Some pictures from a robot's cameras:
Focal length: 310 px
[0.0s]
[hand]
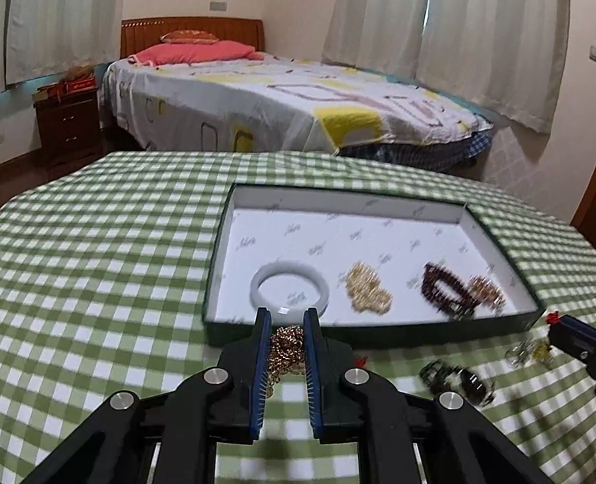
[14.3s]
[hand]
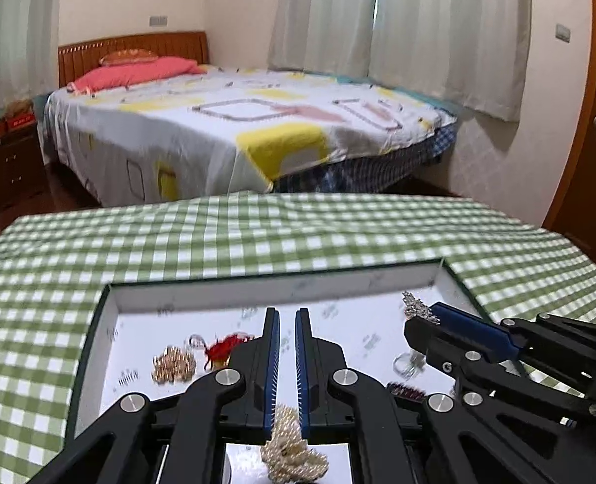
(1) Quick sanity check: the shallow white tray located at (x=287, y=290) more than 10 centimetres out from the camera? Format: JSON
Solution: {"value": true}
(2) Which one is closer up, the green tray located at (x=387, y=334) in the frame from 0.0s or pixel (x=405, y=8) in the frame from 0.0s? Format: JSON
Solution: {"value": "green tray located at (x=387, y=334) in the frame from 0.0s"}
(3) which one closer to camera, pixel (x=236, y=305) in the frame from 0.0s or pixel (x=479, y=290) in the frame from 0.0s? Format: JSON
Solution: {"value": "pixel (x=236, y=305) in the frame from 0.0s"}
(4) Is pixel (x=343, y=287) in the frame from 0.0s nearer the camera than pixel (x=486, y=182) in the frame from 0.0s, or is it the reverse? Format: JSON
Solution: {"value": "pixel (x=343, y=287) in the frame from 0.0s"}
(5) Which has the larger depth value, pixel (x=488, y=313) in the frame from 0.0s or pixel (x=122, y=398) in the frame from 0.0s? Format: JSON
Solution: {"value": "pixel (x=488, y=313) in the frame from 0.0s"}
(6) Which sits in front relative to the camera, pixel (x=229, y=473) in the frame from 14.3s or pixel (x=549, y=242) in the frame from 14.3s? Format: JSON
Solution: {"value": "pixel (x=229, y=473) in the frame from 14.3s"}
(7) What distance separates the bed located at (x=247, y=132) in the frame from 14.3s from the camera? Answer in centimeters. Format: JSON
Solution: {"value_cm": 51.7}
